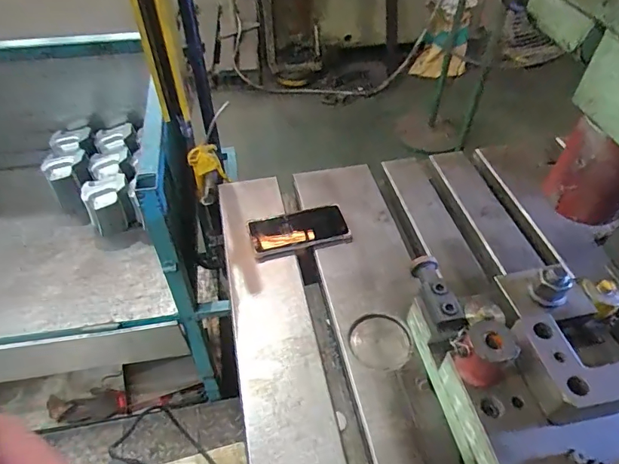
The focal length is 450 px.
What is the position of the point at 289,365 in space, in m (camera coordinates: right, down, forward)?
(-0.027, 0.179, 0.594)

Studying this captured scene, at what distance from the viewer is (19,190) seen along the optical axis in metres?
1.244

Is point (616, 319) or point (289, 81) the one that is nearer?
point (616, 319)

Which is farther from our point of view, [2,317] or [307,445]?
[2,317]

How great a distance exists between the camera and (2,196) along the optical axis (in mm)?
1248

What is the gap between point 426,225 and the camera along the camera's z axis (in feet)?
2.484

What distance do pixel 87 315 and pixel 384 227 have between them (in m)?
0.726

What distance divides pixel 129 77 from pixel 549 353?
1.194 metres

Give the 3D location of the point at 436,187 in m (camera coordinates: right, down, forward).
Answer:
(0.226, -0.080, 0.795)

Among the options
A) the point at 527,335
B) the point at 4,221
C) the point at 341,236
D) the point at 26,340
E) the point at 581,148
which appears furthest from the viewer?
the point at 4,221

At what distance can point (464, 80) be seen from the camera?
2164 millimetres

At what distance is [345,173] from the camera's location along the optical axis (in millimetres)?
833

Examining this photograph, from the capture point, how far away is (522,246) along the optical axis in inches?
28.07

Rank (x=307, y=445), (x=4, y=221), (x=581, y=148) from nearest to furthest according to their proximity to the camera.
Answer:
1. (x=581, y=148)
2. (x=307, y=445)
3. (x=4, y=221)

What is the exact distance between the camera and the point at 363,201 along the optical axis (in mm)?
781

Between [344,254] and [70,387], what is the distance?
3.789 ft

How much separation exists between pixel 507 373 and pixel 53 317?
0.972 m

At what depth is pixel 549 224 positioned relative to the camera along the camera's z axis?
0.767m

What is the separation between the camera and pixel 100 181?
117.4 centimetres

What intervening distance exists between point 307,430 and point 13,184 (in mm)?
1176

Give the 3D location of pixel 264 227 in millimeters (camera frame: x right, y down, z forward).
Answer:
(-76, -7, 743)

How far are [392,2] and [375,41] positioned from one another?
245 millimetres

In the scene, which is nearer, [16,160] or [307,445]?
[307,445]
